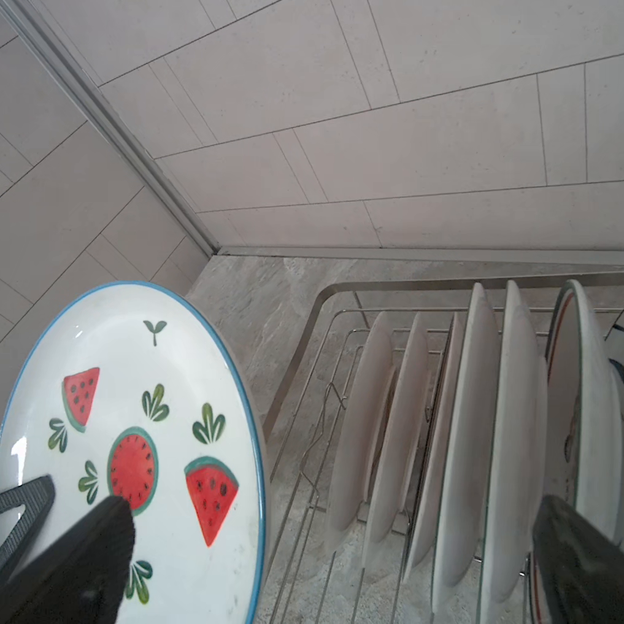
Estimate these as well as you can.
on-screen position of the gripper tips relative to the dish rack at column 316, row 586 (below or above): above
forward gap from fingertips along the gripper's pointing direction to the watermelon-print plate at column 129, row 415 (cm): 11.5
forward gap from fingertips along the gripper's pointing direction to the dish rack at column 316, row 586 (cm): 15.8
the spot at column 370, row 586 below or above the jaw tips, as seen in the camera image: below
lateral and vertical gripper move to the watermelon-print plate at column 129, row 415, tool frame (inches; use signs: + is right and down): [-4.1, 3.0]
